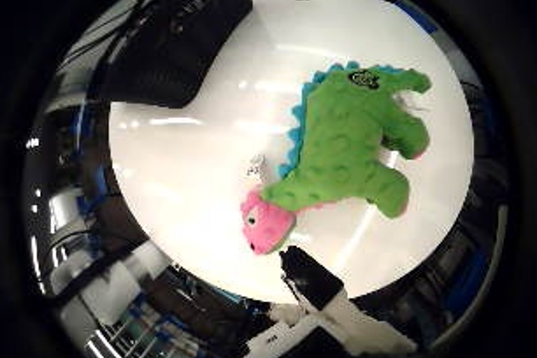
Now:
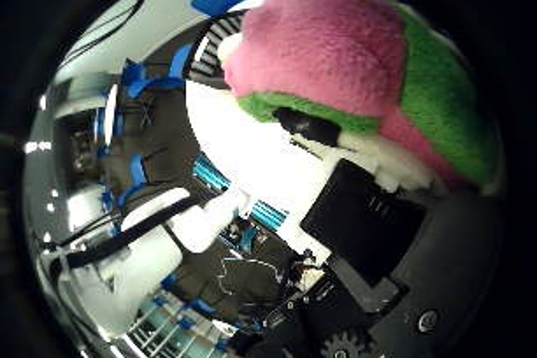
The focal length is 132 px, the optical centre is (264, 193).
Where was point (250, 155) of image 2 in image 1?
[153, 203]
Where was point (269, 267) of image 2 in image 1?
hidden
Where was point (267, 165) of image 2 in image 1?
[173, 223]
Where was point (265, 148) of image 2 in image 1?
[167, 196]
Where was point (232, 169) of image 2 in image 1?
[142, 217]
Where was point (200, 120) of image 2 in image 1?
[115, 144]
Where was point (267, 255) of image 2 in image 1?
hidden
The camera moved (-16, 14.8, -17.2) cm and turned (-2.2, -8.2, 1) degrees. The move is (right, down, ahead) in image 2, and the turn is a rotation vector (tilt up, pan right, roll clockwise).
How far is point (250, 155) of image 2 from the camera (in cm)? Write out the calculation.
Same point in image 1: (153, 203)
Lens distortion: too large to triangulate
Depth ≈ 44.4 cm
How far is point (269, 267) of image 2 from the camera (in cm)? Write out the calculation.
Same point in image 1: hidden, so can't triangulate
Depth ≈ 161.6 cm
